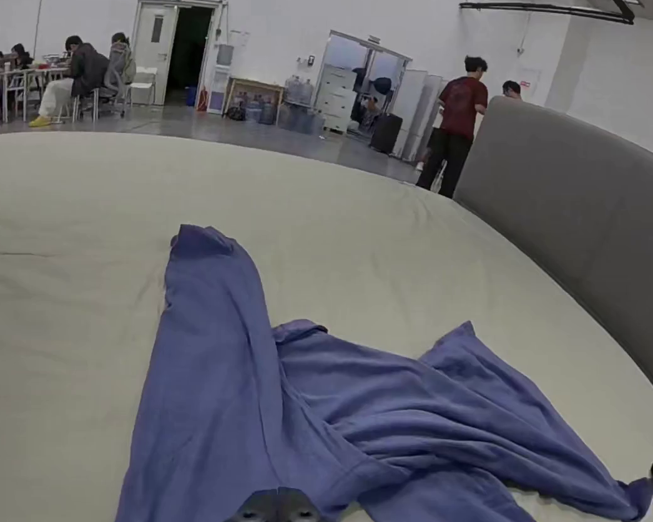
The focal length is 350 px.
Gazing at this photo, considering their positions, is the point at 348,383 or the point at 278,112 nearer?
the point at 348,383

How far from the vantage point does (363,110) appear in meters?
7.66

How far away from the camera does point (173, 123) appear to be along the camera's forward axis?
14.612ft

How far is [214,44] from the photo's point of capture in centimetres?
561.5

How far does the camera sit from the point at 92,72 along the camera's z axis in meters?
3.37

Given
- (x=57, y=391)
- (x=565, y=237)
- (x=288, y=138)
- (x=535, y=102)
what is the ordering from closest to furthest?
(x=57, y=391)
(x=565, y=237)
(x=288, y=138)
(x=535, y=102)

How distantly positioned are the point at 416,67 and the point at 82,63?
6107 mm

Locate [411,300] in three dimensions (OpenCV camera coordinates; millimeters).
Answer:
(130, 58, 536)

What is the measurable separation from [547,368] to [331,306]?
0.38 metres

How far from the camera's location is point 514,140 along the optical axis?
1.22 m

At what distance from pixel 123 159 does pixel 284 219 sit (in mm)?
484

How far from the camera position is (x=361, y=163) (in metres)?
5.07

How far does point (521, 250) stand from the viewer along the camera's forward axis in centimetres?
116.0

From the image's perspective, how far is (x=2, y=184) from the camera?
527 mm

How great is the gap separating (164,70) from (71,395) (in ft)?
23.36

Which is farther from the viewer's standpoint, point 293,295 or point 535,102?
point 535,102

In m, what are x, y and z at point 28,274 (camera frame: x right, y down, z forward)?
(-0.350, -0.003, 0.324)

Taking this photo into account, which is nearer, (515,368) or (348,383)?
(348,383)

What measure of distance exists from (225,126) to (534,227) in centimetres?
486.7

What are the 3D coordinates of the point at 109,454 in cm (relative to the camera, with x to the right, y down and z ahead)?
(-15.1, 13.2, 19.0)

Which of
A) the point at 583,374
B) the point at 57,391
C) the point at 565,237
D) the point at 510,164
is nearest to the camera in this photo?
the point at 57,391

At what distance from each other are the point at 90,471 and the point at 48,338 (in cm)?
15.2

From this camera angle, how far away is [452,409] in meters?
0.31
